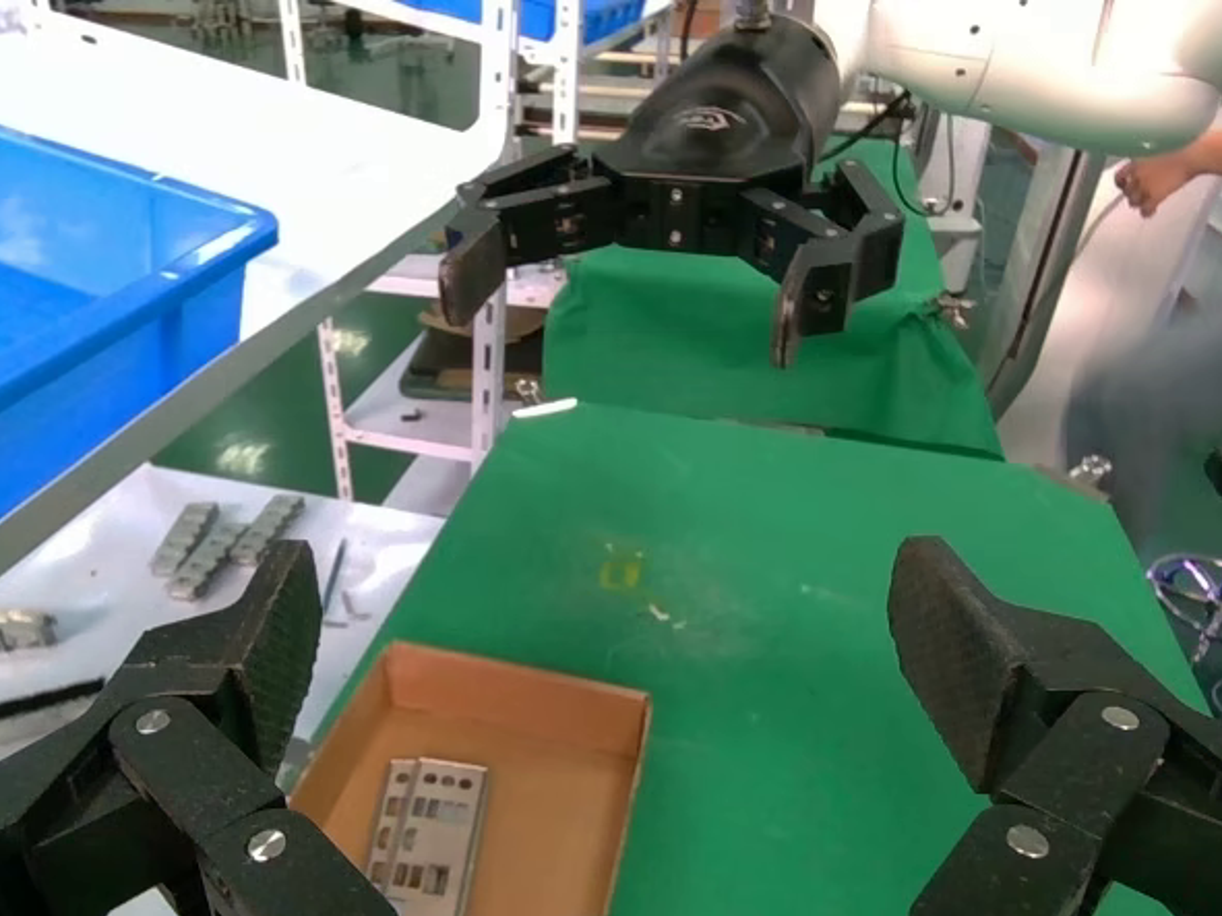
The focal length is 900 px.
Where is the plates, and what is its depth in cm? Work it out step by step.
Location: (422, 840)
Opposite edges: (371, 842), (471, 861)
Size in pixels = sqrt((471 - 371)^2 + (861 - 842)^2) = 102 px
Actual size ≈ 6.1 cm
Depth = focal length * actual size / size in pixels = 900 * 6.1 / 102 = 53.8 cm
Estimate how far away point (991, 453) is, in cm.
128.4
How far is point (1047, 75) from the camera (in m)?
0.467
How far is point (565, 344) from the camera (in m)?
1.442
